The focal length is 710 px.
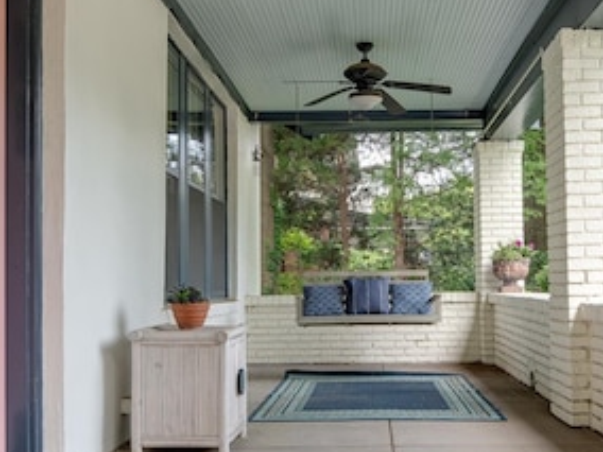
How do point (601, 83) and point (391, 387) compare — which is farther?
point (391, 387)

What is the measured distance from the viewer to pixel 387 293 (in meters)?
7.20

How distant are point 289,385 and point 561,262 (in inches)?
112

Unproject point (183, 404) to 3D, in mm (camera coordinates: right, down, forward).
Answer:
(-565, 875, 3488)

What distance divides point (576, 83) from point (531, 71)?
1185mm

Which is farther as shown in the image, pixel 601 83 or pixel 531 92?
pixel 531 92

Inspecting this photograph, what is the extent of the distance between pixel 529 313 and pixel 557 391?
137cm

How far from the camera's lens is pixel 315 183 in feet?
38.6

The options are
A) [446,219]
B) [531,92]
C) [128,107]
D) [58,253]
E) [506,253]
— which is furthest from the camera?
[446,219]

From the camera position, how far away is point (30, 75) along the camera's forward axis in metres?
3.11

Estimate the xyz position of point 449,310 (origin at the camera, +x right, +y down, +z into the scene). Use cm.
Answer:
(161, 92, 755)

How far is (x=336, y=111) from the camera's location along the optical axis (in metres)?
7.54

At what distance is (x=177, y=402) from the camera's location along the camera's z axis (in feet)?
11.5

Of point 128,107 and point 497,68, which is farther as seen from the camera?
point 497,68

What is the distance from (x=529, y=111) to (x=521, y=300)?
163cm

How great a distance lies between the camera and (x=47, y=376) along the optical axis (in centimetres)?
303

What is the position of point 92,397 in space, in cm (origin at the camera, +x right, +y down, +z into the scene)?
(-96, 81, 338)

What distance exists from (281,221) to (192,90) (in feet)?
18.8

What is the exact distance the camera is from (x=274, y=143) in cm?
1145

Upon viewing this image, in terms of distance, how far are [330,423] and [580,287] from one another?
1.70m

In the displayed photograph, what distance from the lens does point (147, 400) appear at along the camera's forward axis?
11.5 ft

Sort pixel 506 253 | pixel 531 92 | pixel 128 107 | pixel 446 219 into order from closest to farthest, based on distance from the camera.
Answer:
pixel 128 107
pixel 531 92
pixel 506 253
pixel 446 219

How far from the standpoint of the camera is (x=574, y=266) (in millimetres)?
3934
